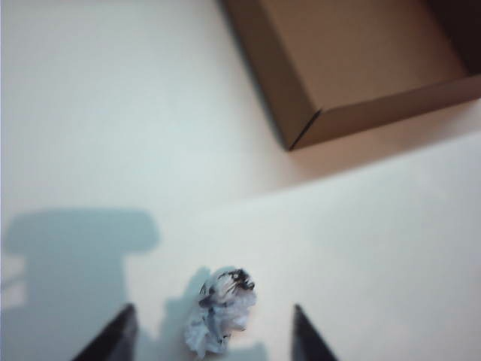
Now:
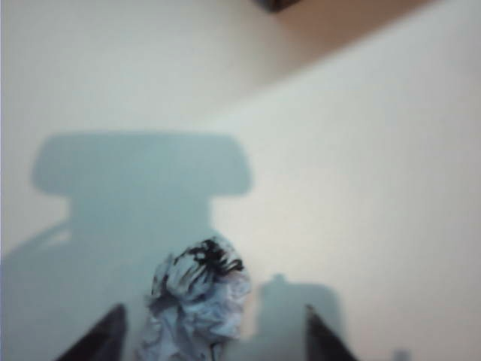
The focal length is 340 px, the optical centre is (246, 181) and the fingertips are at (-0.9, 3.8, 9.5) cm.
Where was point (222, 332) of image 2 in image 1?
[239, 322]
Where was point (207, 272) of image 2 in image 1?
[235, 287]
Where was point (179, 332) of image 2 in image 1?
[209, 322]
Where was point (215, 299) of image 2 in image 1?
[236, 304]
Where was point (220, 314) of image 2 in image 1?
[239, 312]
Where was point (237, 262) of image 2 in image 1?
[252, 284]
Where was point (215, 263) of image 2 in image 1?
[241, 282]
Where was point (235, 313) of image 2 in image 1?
[245, 315]
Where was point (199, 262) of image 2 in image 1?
[234, 280]
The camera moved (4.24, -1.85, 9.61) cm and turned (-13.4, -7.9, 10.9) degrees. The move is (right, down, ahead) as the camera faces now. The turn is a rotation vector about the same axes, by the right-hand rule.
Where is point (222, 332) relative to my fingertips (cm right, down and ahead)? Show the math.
Same point in image 1: (239, 322)
Lens distortion: small
Corrected for the turn = (239, 322) rotated by (13.4, 7.9, -10.9) degrees = (303, 232)
Disparity in y = 232 - 332 = -100 px
Pixels from centre = 232 - 181 = 51 px
Depth = (focal length · move down - pixels from centre · move ahead) / disparity = (340 · (-1.85) - 51 · 9.61) / (-100) = (-629 - 490.11) / (-100) = -1119.11 / (-100) = 11.2 cm
Right of the camera = (x - centre x) · depth / focal length = (222 - 246) · 11.2 / 340 = -0.8 cm
Down from the camera = (y - centre y) · depth / focal length = (332 - 181) · 11.2 / 340 = 5.0 cm
Offset = (right, down, depth) - fingertips = (-0.8, 5.0, 11.2) - (-0.9, 3.8, 9.5) = (0.1, 1.2, 1.7) cm
Between the fingers? no
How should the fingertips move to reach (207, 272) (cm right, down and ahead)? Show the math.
Same point in image 1: (235, 287)
Lens distortion: small
Corrected for the turn = (235, 287) rotated by (13.4, 7.9, -10.9) degrees = (294, 201)
Disparity in x = 294 - 207 = 87 px
Pixels from centre = 294 - 246 = 48 px
Depth = (focal length · move right - pixels from centre · move ahead) / disparity = (340 · 4.24 - 48 · 9.61) / 87 = (1441.6 - 461.28) / 87 = 980.32 / 87 = 11.3 cm
Right of the camera = (x - centre x) · depth / focal length = (207 - 246) · 11.3 / 340 = -1.3 cm
Down from the camera = (y - centre y) · depth / focal length = (272 - 181) · 11.3 / 340 = 3.0 cm
Offset = (right, down, depth) - fingertips = (-1.3, 3.0, 11.3) - (-0.9, 3.8, 9.5) = (-0.4, -0.8, 1.8) cm
Between the fingers? no
